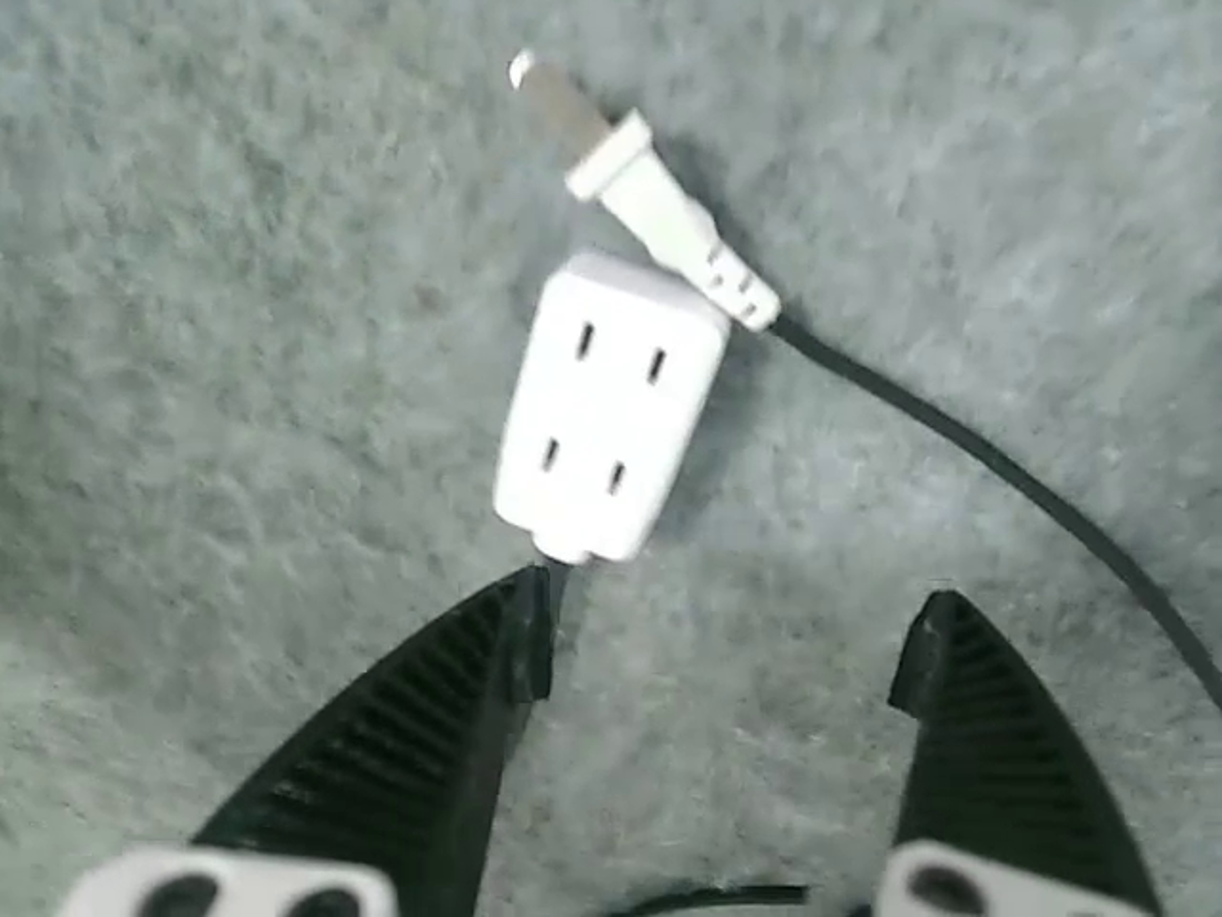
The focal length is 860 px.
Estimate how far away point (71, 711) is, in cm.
23.4
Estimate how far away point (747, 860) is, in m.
0.215
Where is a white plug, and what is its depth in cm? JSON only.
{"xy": [625, 344], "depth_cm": 14.2}
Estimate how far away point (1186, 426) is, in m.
0.148
